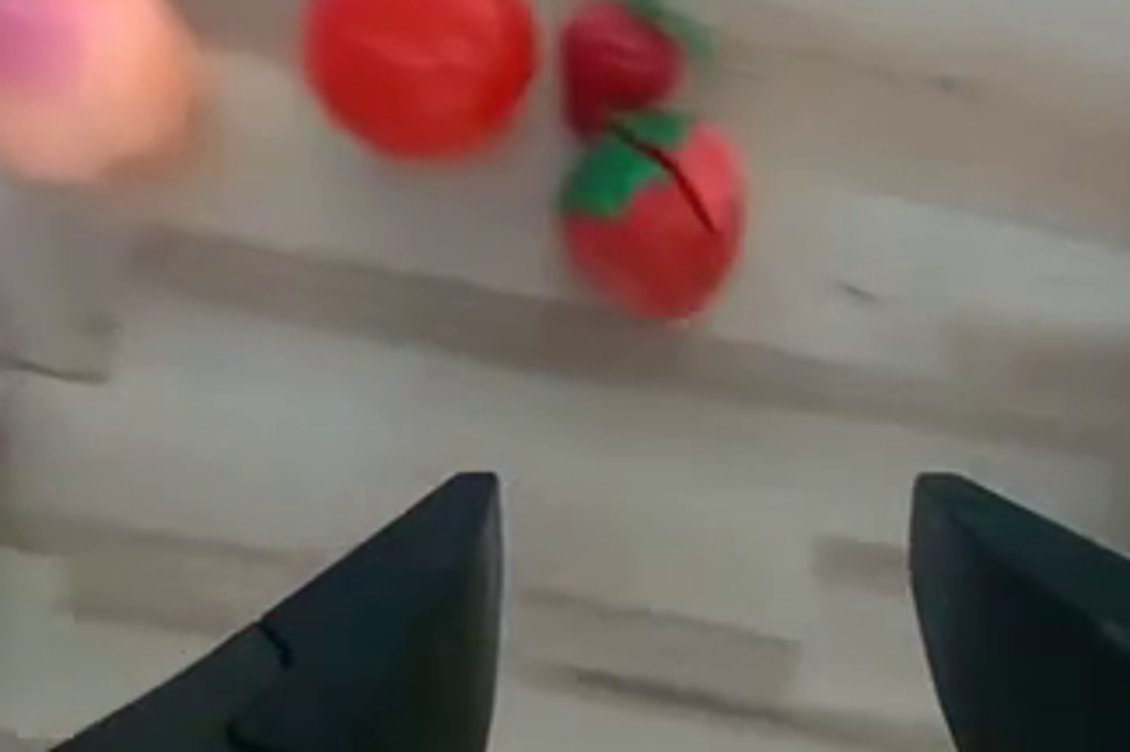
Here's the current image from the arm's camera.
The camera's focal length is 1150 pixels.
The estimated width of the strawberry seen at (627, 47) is 0.04 m.
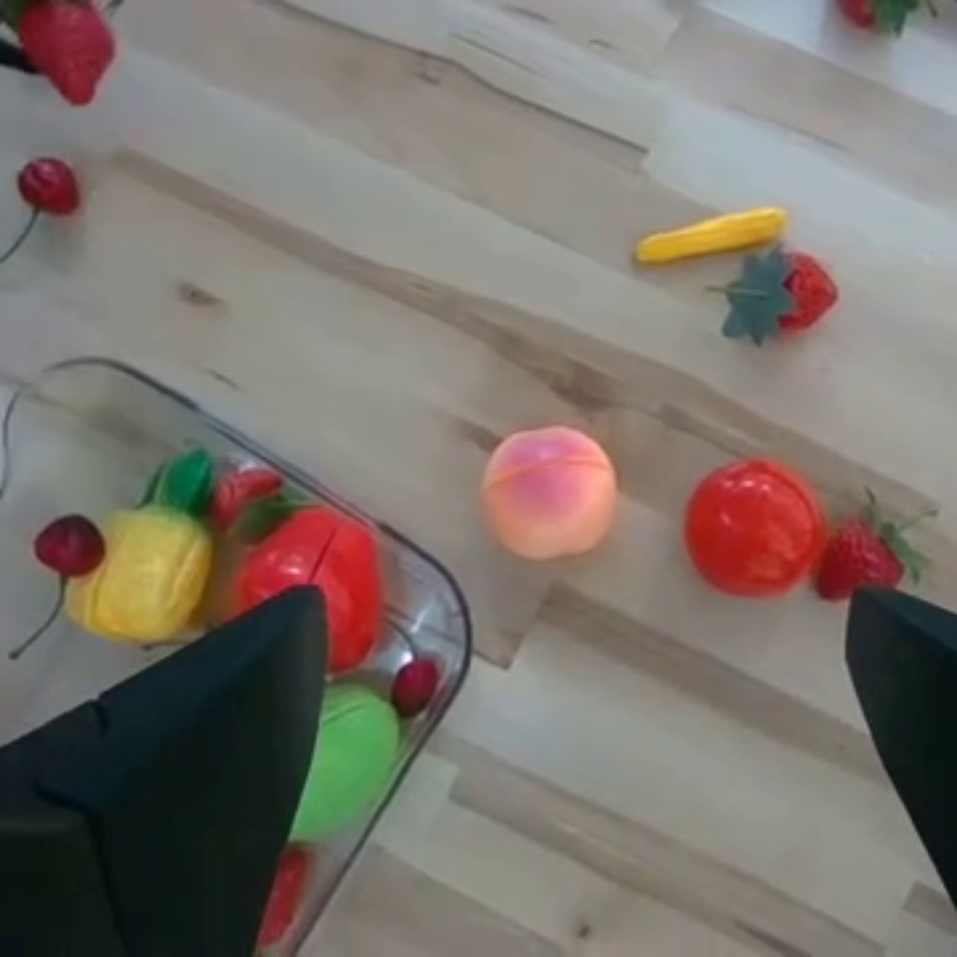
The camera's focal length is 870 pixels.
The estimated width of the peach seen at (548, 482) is 0.05 m.
